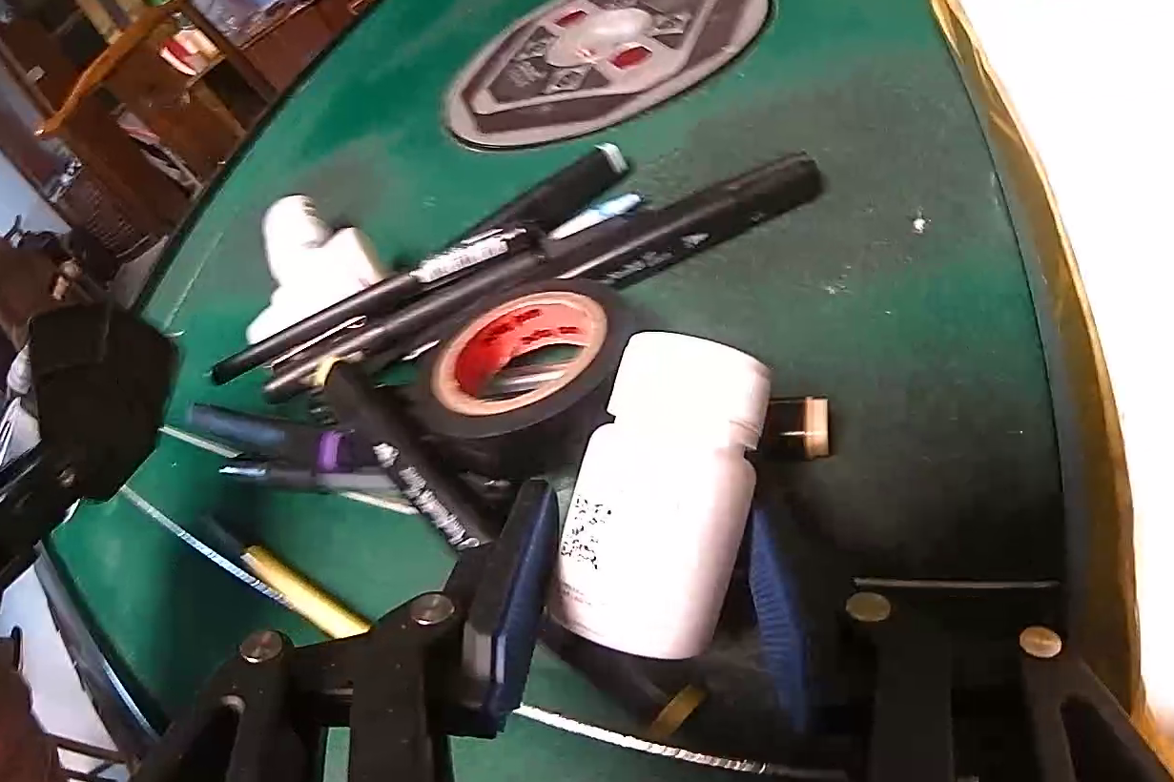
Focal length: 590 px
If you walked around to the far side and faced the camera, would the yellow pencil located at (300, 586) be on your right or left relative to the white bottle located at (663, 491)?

right

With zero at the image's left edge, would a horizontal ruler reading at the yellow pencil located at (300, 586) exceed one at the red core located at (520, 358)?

no

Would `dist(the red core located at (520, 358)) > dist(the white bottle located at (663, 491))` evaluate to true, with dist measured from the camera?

yes

